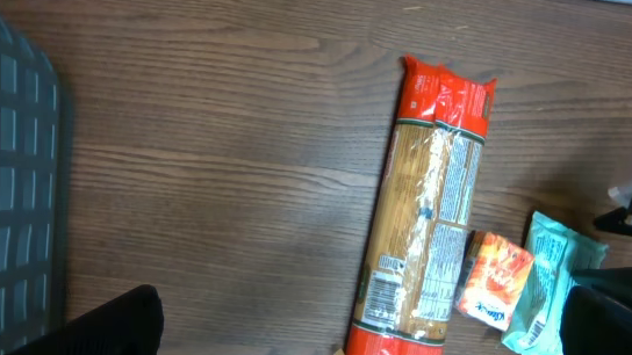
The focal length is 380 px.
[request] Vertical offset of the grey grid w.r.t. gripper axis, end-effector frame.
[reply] Jog 1.9cm up.
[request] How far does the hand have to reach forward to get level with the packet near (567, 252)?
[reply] 21.2cm ahead.
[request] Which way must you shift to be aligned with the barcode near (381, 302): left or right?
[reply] Right!
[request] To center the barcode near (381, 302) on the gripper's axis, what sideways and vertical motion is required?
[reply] Move 2.1cm to the right and 16.3cm down.
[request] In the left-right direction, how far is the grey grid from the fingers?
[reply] Around 22.6cm to the left.
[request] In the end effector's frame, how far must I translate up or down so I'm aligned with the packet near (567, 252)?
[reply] Shift 14.7cm down.
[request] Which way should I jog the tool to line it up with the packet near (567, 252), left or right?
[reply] Right!
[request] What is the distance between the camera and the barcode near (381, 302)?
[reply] Looks like 31.6cm.
